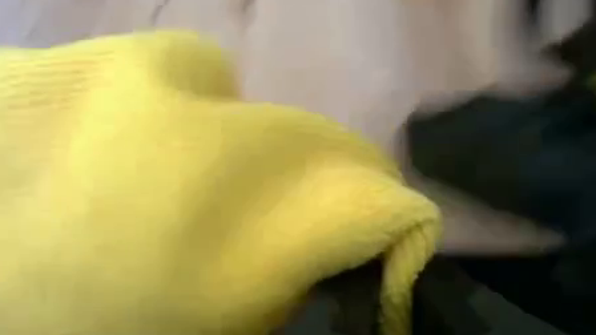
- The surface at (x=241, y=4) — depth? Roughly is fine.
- 28 centimetres
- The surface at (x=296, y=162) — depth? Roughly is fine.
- 9 centimetres
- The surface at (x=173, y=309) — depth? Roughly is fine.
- 8 centimetres
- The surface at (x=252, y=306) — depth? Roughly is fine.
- 8 centimetres
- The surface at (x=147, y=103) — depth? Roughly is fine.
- 10 centimetres
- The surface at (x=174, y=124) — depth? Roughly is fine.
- 9 centimetres
